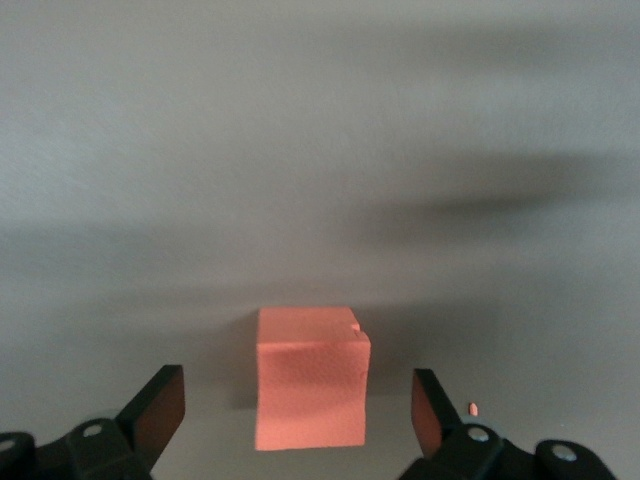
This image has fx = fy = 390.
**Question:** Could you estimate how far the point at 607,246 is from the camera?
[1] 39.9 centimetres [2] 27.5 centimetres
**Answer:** [2] 27.5 centimetres

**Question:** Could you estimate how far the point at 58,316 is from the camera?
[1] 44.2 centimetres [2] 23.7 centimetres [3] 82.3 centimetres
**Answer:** [2] 23.7 centimetres

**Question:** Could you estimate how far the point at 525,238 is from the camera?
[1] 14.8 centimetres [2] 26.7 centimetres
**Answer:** [2] 26.7 centimetres

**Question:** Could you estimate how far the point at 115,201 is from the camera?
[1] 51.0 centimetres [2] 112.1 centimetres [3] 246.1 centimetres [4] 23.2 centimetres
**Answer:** [4] 23.2 centimetres

